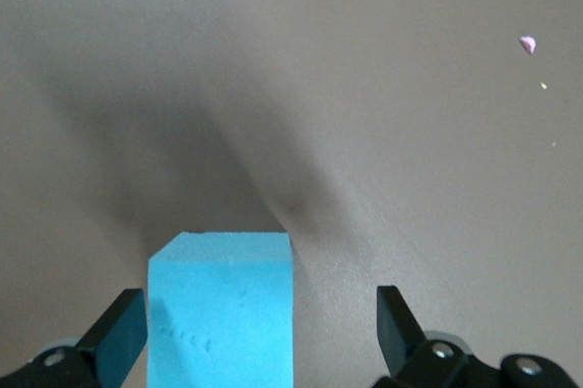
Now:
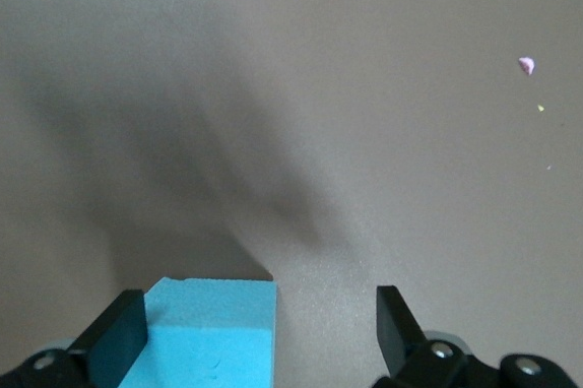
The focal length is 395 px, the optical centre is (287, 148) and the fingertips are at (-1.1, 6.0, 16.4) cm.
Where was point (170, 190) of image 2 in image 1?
[186, 176]
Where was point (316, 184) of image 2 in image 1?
[324, 167]
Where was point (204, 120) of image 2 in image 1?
[216, 110]
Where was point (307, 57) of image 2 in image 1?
[311, 46]
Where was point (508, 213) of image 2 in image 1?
[513, 190]
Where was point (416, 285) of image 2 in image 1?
[424, 262]
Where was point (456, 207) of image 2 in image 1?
[461, 185]
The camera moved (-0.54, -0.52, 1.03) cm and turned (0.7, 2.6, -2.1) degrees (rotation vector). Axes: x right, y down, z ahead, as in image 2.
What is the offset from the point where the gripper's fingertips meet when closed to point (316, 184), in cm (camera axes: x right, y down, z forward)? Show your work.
Match in image 1: (324, 167)
Lens distortion: small
Without the rotation = (324, 167) rotated by (-0.7, -2.6, 2.1) degrees = (305, 173)
Shift in x = 305 - 316 = -11 px
Pixels from centre = 305 - 287 = 18 px
Depth = (focal length × move right - pixels from centre × move ahead) / shift = (395 × (-0.54) - 18 × 1.03) / (-11) = (-213.3 - 18.54) / (-11) = -231.84 / (-11) = 21.1 cm
Right of the camera = (x - centre x) × depth / focal length = (316 - 287) × 21.1 / 395 = 1.5 cm
Down from the camera = (y - centre y) × depth / focal length = (184 - 148) × 21.1 / 395 = 1.9 cm
Offset = (right, down, depth) - fingertips = (1.5, 1.9, 21.1) - (-1.1, 6.0, 16.4) = (2.6, -4.1, 4.7) cm
Between the fingers? no
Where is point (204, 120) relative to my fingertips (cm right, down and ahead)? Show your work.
Match in image 1: (216, 110)
Lens distortion: small
Without the rotation = (216, 110) rotated by (-0.7, -2.6, 2.1) degrees = (199, 112)
Shift in y = 112 - 120 = -8 px, too small to triangulate
Estimated depth ≈ 20.0 cm
Right of the camera = (x - centre x) × depth / focal length = (204 - 287) × 20.0 / 395 = -4.2 cm
Down from the camera = (y - centre y) × depth / focal length = (120 - 148) × 20.0 / 395 = -1.4 cm
Offset = (right, down, depth) - fingertips = (-4.2, -1.4, 20.0) - (-1.1, 6.0, 16.4) = (-3.1, -7.4, 3.6) cm
Between the fingers? no
